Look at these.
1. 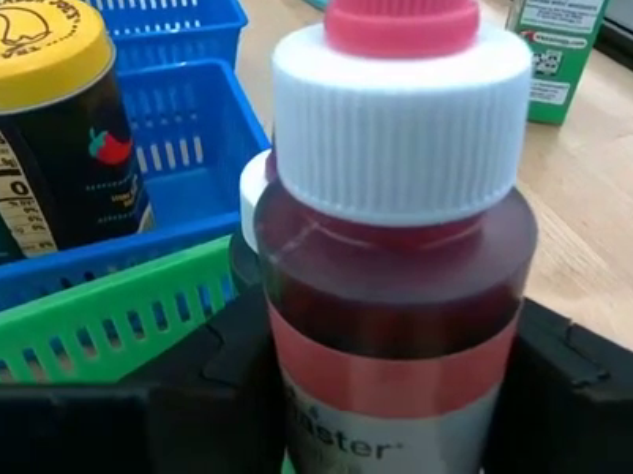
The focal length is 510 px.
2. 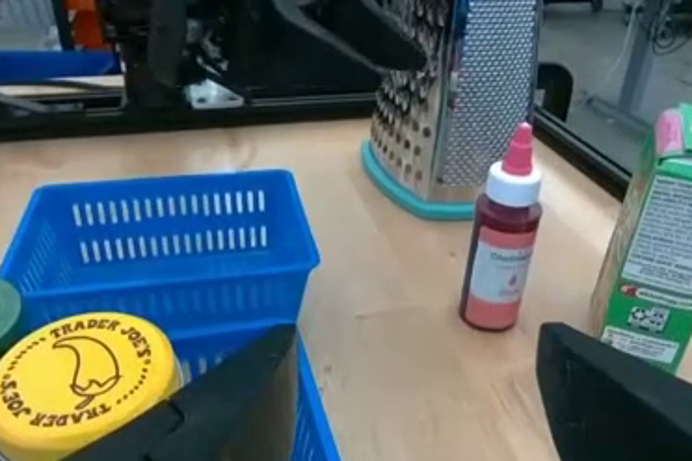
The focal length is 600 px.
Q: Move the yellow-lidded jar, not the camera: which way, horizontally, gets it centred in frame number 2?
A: Right
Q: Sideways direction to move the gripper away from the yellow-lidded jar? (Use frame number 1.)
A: Right
